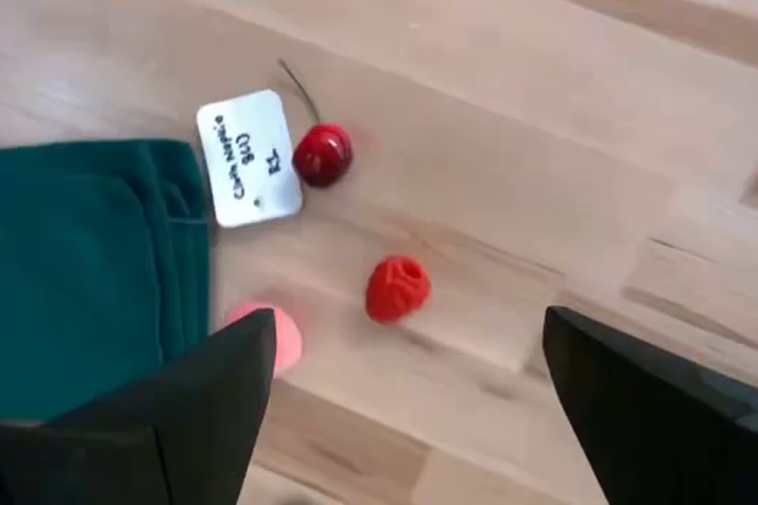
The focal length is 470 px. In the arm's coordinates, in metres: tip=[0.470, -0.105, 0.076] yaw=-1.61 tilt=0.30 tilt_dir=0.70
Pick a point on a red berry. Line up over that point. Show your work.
Red berry: at (397, 288)
Where the gripper would land: (439, 265)
Offset right in the picture ≈ -0.014 m
Offset up in the picture ≈ -0.006 m
Picture right, in the arm's axes = (cos(yaw), sin(yaw)) = (cos(-1.61), sin(-1.61)) = (-0.039, -0.999)
Picture up, in the arm's axes = (-sin(yaw), cos(yaw)) = (0.999, -0.039)
Move = offset right · picture right + offset up · picture up = -0.014 · (-0.039, -0.999) + (-0.006) · (0.999, -0.039) = (-0.005, 0.014) m
Target = tip + move = (0.470, -0.105) + (-0.005, 0.014) = (0.465, -0.091) m
Distance to move = √((-0.005)² + 0.014²) = 0.015 m
Lined up to begin with (within 0.02 m)? 0.015 < 0.02, so yes
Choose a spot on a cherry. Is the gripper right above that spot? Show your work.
Cherry: at (322, 154)
Where the gripper would land: (439, 265)
Offset right in the picture ≈ -0.041 m
Offset up in the picture ≈ 0.042 m
Picture right, in the arm's axes = (cos(yaw), sin(yaw)) = (cos(-1.61), sin(-1.61)) = (-0.039, -0.999)
Picture up, in the arm's axes = (-sin(yaw), cos(yaw)) = (0.999, -0.039)
Move = offset right · picture right + offset up · picture up = -0.041 · (-0.039, -0.999) + 0.042 · (0.999, -0.039) = (0.044, 0.039) m
Target = tip + move = (0.470, -0.105) + (0.044, 0.039) = (0.514, -0.066) m
Distance to move = √(0.044² + 0.039²) = 0.059 m
Lined up (within 0.02 m)? 0.059 ≥ 0.02, so no
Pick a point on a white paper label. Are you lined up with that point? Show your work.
White paper label: at (248, 174)
Where the gripper would land: (439, 265)
Offset right in the picture ≈ -0.076 m
Offset up in the picture ≈ 0.035 m
Picture right, in the arm's axes = (cos(yaw), sin(yaw)) = (cos(-1.61), sin(-1.61)) = (-0.039, -0.999)
Picture up, in the arm's axes = (-sin(yaw), cos(yaw)) = (0.999, -0.039)
Move = offset right · picture right + offset up · picture up = -0.076 · (-0.039, -0.999) + 0.035 · (0.999, -0.039) = (0.038, 0.075) m
Target = tip + move = (0.470, -0.105) + (0.038, 0.075) = (0.508, -0.030) m
Distance to move = √(0.038² + 0.075²) = 0.084 m
Lined up (within 0.02 m)? 0.084 ≥ 0.02, so no
